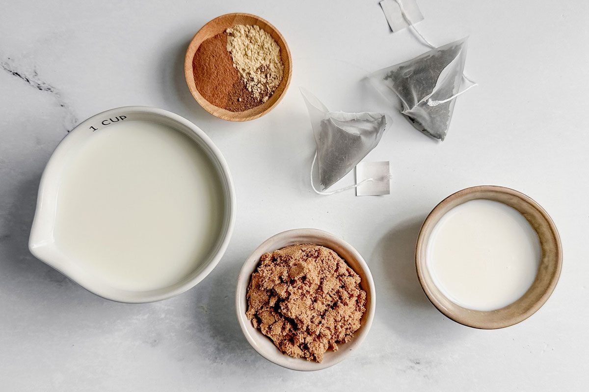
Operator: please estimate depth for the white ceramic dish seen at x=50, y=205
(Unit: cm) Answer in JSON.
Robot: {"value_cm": 31.5}
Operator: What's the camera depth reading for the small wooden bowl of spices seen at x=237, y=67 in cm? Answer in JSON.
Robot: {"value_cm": 35.7}
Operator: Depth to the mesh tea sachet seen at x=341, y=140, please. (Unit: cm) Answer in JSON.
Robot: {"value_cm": 35.4}
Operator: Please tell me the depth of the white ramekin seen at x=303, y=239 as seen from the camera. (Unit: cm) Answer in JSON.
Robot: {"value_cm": 34.6}
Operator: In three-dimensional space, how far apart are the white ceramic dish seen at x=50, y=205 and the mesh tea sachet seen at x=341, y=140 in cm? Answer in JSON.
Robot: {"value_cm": 17.0}
